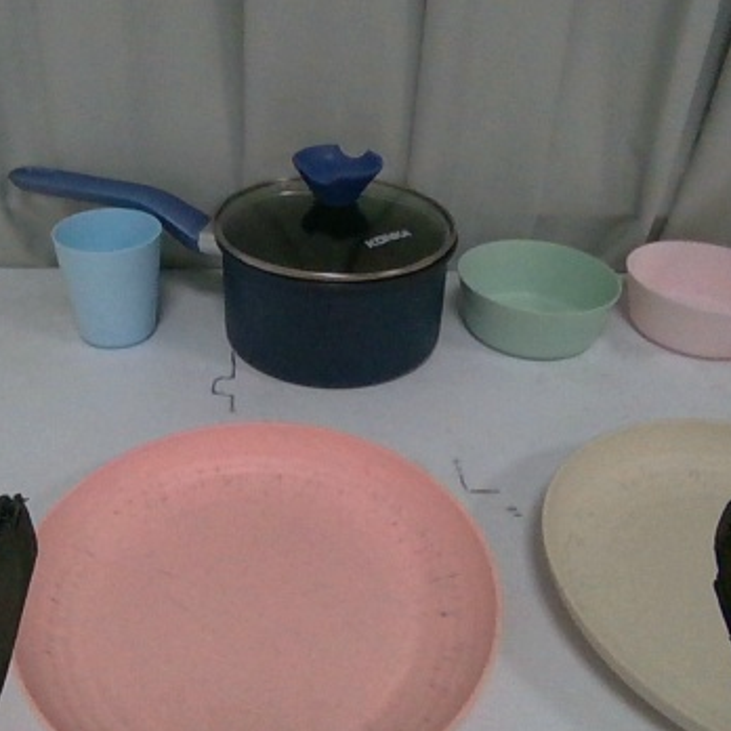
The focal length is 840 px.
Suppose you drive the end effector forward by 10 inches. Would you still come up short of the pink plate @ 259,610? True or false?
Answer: False
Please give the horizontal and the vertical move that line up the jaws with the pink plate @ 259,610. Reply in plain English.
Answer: The move is 1 inch left and 10 inches down.
